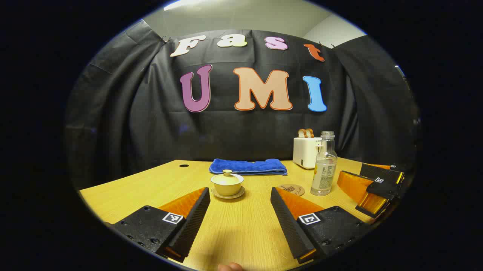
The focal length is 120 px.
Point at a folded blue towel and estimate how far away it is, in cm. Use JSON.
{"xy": [248, 166], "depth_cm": 48.1}
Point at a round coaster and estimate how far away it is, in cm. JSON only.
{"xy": [291, 189], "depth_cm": 30.2}
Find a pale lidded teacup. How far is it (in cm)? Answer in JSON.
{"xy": [227, 184], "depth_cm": 26.8}
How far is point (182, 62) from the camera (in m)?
0.644
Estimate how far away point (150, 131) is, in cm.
62.2
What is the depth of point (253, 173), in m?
0.464
